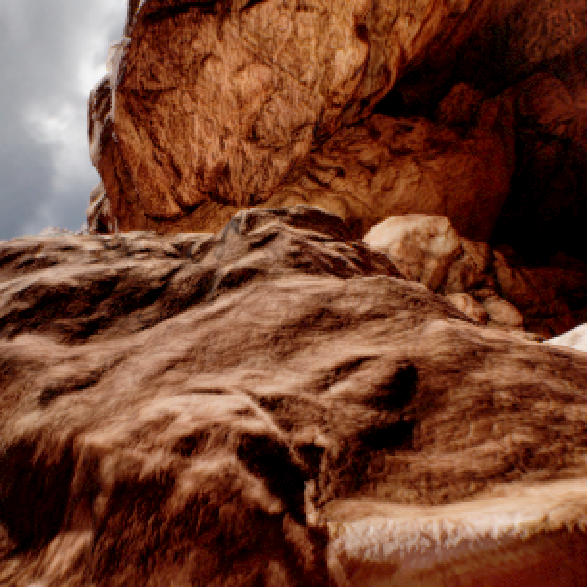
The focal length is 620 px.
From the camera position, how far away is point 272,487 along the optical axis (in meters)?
5.52

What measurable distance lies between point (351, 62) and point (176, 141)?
29.2 feet

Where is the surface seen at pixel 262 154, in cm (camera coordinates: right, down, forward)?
(-174, -675, 3092)

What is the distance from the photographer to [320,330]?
8.53m

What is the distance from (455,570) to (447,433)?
181 centimetres

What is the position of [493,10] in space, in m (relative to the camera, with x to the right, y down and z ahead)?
(9.82, -14.33, 34.43)

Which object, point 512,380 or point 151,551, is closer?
point 151,551

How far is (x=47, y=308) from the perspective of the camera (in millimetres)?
10836

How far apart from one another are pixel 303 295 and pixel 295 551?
16.2 feet

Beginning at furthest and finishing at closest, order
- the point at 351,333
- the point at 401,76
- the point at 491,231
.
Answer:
the point at 491,231 → the point at 401,76 → the point at 351,333

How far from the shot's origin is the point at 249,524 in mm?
5307

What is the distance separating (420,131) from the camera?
37.6 meters

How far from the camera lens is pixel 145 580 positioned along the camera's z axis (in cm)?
537

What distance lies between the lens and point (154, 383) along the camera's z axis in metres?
7.40

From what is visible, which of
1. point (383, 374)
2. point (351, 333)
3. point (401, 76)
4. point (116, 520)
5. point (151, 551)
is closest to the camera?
point (151, 551)

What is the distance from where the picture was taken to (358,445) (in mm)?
5988

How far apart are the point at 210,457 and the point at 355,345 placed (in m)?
2.83

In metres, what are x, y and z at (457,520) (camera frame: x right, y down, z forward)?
(1.23, 1.78, 4.95)

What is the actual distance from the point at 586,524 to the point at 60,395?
6.17 m

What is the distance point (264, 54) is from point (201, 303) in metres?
21.0

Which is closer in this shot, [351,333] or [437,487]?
[437,487]

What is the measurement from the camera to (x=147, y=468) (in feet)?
20.0

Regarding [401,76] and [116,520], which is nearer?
[116,520]
